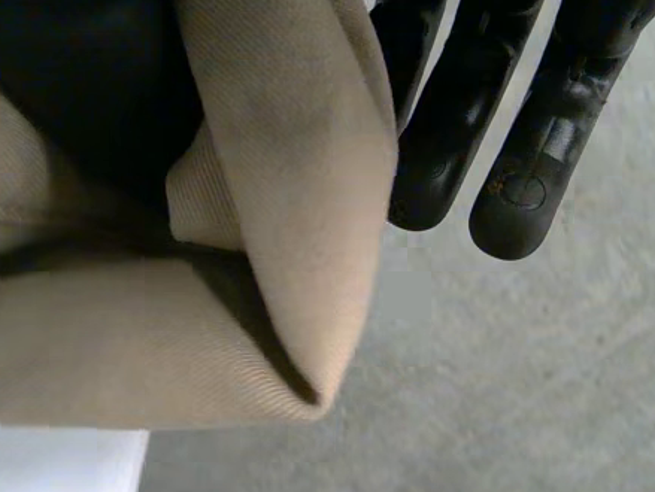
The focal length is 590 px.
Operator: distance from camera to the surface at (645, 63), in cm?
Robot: 52.1 centimetres
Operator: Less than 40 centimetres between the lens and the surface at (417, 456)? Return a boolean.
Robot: false
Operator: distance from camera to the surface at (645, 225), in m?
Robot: 0.609 metres
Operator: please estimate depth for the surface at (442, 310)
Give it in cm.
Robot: 64.0 centimetres
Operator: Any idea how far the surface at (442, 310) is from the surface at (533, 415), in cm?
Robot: 21.7 centimetres
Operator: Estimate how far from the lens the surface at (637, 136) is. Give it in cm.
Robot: 55.7 centimetres
